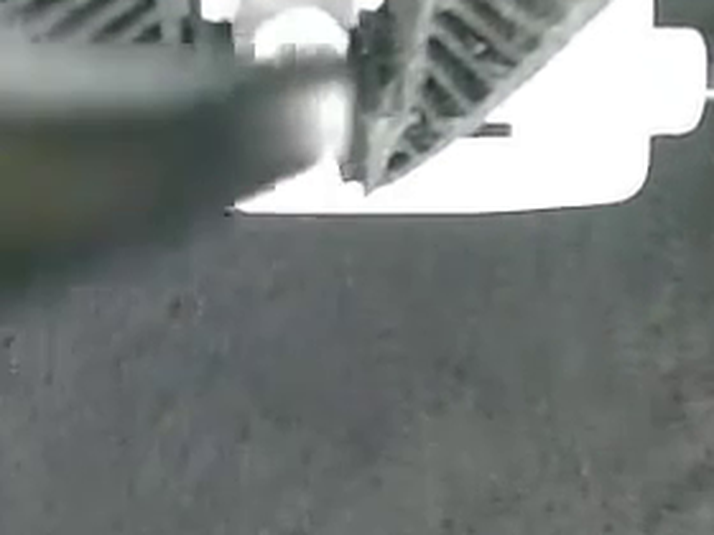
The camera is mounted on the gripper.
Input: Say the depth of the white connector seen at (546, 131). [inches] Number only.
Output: 5.4
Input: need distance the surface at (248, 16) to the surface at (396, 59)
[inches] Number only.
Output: 0.8
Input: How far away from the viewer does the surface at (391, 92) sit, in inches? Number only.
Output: 4.5
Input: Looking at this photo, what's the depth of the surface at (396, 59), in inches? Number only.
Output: 4.4
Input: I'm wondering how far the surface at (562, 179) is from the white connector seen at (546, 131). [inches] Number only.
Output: 0.3
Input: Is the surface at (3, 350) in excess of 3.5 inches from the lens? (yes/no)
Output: Yes
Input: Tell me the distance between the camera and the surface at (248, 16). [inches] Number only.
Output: 4.9
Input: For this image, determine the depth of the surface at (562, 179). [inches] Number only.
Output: 5.6
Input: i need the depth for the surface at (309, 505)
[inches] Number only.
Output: 5.9
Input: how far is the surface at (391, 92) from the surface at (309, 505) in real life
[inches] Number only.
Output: 2.3
